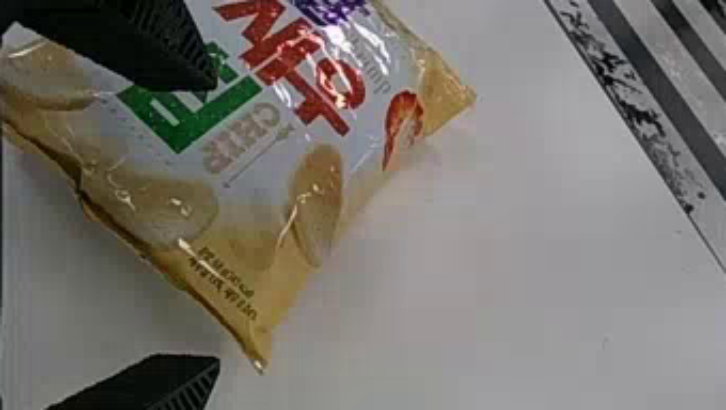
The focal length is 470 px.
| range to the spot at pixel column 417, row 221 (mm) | 305 |
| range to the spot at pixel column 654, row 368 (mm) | 325 |
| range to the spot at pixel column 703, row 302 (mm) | 390 |
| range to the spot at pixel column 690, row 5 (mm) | 3533 |
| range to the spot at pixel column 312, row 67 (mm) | 237 |
